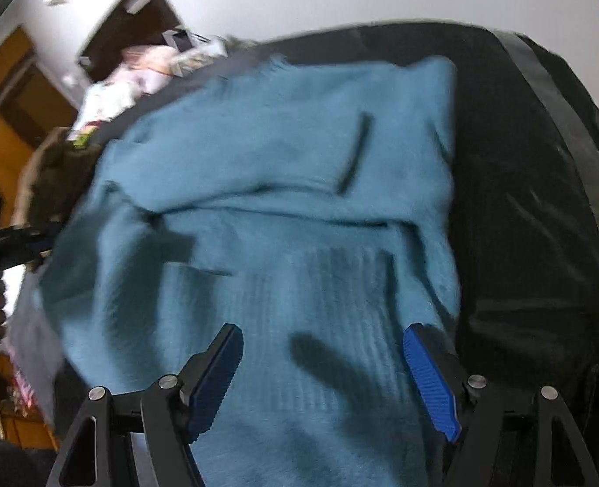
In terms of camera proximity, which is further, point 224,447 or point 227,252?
point 227,252

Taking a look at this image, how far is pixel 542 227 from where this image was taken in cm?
11.8

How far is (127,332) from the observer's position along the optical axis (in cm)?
14.6

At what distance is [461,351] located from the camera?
112mm

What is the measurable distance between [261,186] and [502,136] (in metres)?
0.190

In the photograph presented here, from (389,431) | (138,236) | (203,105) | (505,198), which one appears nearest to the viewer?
(389,431)

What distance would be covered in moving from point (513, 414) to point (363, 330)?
3.15 inches

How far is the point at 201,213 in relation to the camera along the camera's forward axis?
0.206 m

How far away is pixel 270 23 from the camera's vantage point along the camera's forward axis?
770 millimetres

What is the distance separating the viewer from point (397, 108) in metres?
0.169

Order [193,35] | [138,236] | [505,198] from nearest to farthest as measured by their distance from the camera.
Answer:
[505,198] < [138,236] < [193,35]

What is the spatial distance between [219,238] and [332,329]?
4.18 inches

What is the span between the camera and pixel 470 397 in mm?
58

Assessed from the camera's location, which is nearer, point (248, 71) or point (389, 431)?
point (389, 431)

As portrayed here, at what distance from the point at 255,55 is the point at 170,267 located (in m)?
0.369

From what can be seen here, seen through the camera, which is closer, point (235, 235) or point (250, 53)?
point (235, 235)

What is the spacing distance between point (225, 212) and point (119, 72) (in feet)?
5.593

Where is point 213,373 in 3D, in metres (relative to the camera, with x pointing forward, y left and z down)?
(0.080, 0.030, 0.043)

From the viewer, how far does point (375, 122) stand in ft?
0.573

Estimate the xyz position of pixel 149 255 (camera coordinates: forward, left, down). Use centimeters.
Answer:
(18.6, 11.5, 0.8)

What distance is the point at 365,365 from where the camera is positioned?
0.112 meters

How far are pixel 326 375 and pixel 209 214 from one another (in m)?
0.146

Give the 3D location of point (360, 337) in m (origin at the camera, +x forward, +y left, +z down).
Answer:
(0.120, -0.028, 0.044)
